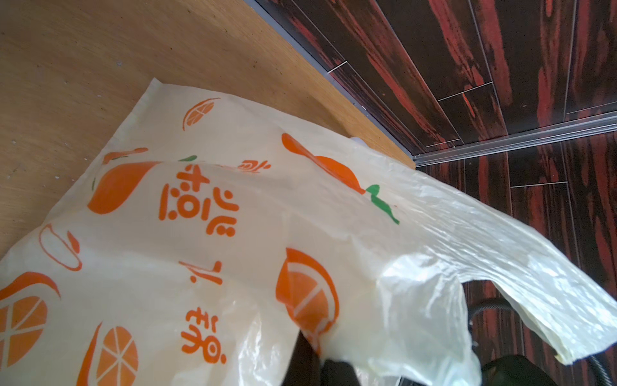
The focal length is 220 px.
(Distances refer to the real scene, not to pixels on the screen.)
Between the spot at (x=233, y=20) and the spot at (x=535, y=36), what's the distance? -> Estimated: 504 mm.
Check whether the distance from the camera to the spot at (x=308, y=98) exceeds 900 mm. -> nope
What's the spatial distance between the spot at (x=395, y=124) and the spot at (x=312, y=373)? -> The distance is about 695 mm.
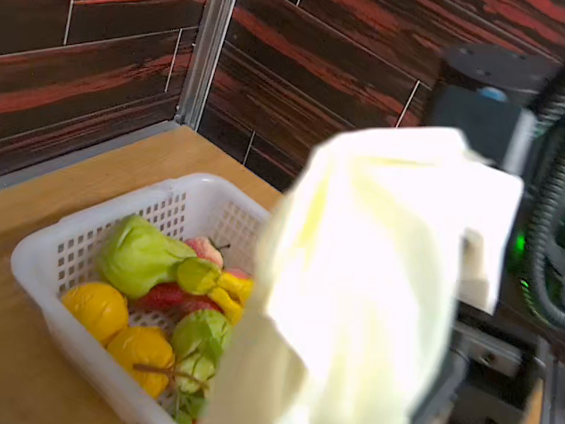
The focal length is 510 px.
Between the spot at (x=419, y=69) and the spot at (x=131, y=7), what's the distance? -> Estimated: 412 mm.
Check whether the distance from the camera to the spot at (x=419, y=69) exceeds 1800 mm. -> nope
What's the spatial distance between the spot at (x=255, y=82) and the spot at (x=42, y=129)? -> The distance is about 337 mm.
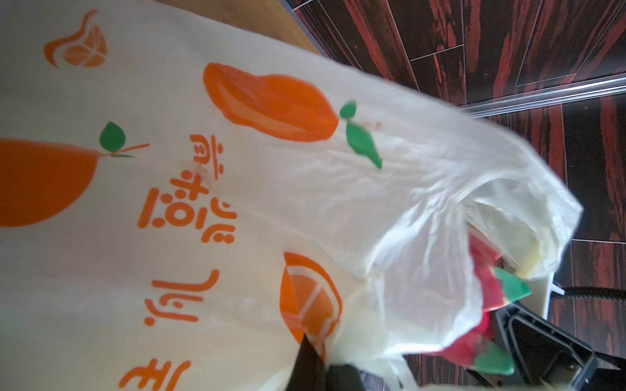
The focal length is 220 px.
Between the spot at (x=409, y=21) and the spot at (x=434, y=38), what's the distance? -> Estimated: 70 mm.
Check whether the distance from the camera to the spot at (x=548, y=153) exceeds 1000 mm. -> nope
What's the spatial distance between the spot at (x=383, y=15) and the spot at (x=481, y=18)? -> The distance is about 178 mm.
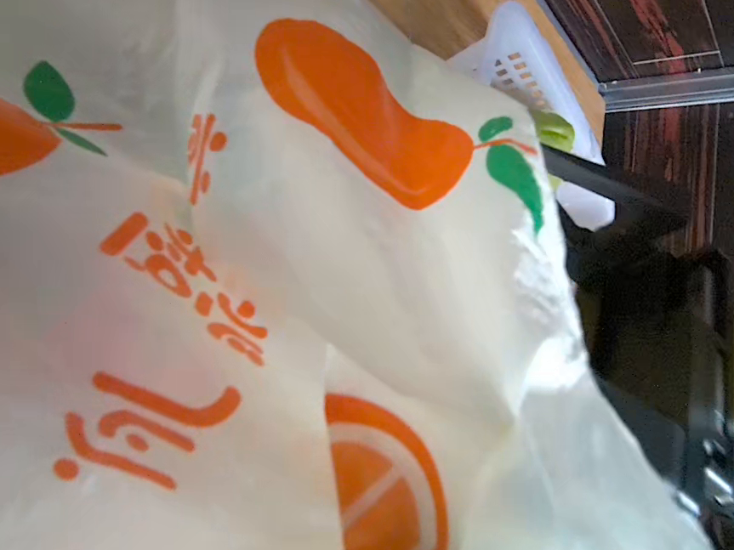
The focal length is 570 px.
Between the spot at (x=621, y=119) and the spot at (x=662, y=215), what's the distance? -> Estimated: 697 mm.
Check whether the distance from the camera to the spot at (x=662, y=215) exceeds 93 mm. -> yep
What's the spatial distance between the spot at (x=731, y=157) and the spot at (x=682, y=138)? -> The distance is about 69 mm.
